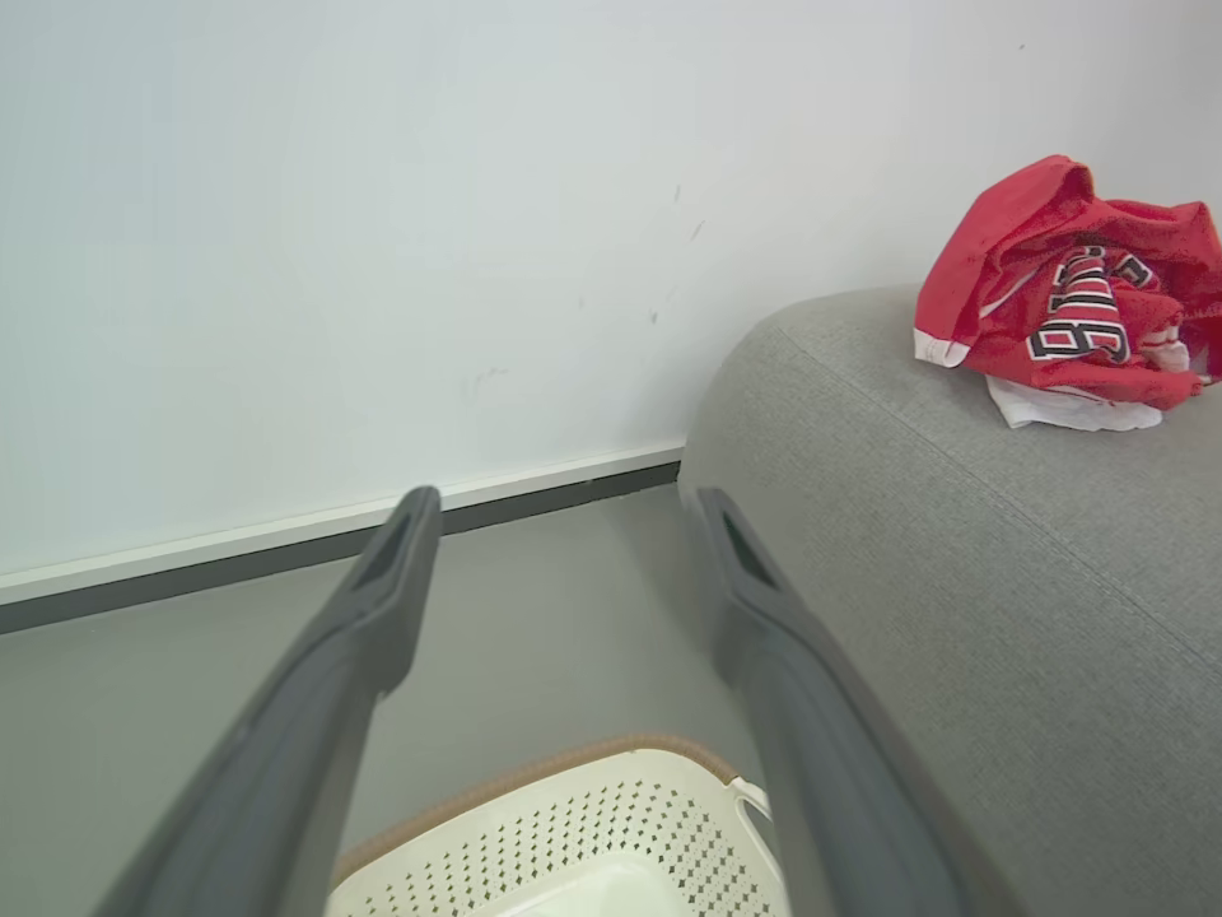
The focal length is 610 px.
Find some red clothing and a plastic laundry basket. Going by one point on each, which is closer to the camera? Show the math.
Red clothing: at (1087, 297), depth ≈ 36.7 cm
Plastic laundry basket: at (606, 836), depth ≈ 47.1 cm
Compare the depths: 36.7 < 47.1
Closer: red clothing
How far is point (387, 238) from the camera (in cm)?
49.7
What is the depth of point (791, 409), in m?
0.51
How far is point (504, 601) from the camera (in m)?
0.67
